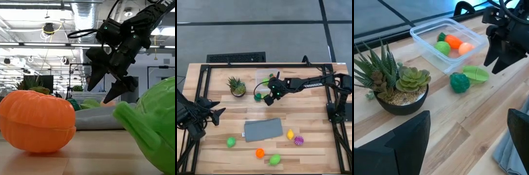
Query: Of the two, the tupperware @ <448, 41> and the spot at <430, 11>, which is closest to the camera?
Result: The tupperware @ <448, 41>.
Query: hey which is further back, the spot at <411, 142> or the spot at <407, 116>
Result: The spot at <407, 116>.
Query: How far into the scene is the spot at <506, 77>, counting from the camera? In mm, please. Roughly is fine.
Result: 465mm.
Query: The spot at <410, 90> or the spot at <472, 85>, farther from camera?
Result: The spot at <472, 85>.
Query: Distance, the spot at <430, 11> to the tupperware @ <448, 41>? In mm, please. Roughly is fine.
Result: 2524mm.
